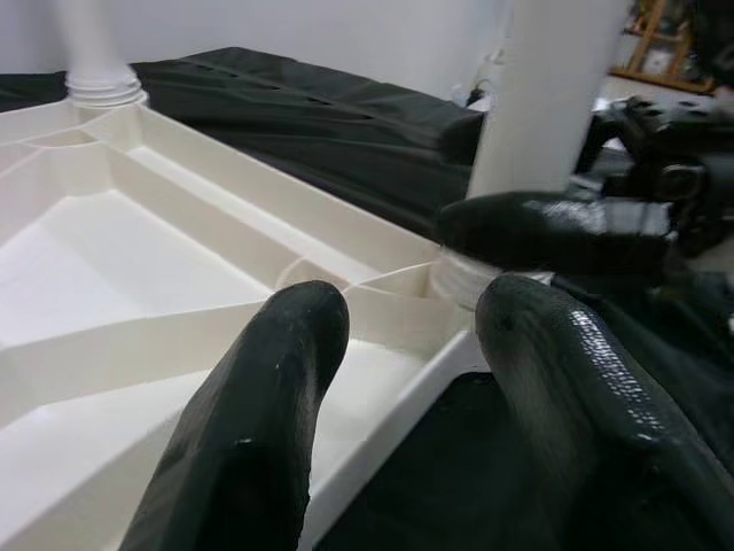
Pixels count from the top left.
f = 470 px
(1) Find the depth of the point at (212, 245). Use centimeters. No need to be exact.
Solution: About 26 cm
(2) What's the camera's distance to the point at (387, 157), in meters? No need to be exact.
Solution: About 0.42 m
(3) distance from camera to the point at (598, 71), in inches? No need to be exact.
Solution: About 6 in
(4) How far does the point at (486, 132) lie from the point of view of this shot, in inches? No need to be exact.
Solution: About 7 in
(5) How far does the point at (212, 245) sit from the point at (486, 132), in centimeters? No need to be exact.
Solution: About 16 cm
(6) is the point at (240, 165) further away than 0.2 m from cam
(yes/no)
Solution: Yes
